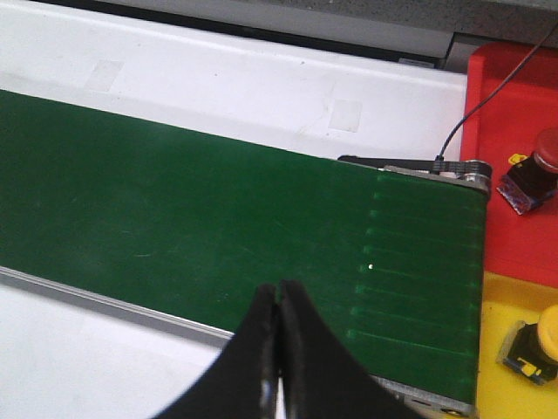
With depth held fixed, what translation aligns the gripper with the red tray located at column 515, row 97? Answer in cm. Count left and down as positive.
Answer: -24.3, -1.2
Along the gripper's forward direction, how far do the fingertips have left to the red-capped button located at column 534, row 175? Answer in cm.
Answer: 23.8
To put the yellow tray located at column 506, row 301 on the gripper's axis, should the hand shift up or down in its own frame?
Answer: down
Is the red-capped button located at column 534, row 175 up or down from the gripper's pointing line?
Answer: down
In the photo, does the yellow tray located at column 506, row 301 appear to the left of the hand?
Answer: No.
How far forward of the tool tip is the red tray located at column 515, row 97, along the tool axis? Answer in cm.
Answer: 36.3
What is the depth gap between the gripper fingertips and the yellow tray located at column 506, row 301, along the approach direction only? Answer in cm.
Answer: 19.5
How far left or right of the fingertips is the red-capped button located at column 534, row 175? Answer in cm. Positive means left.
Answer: -20.3
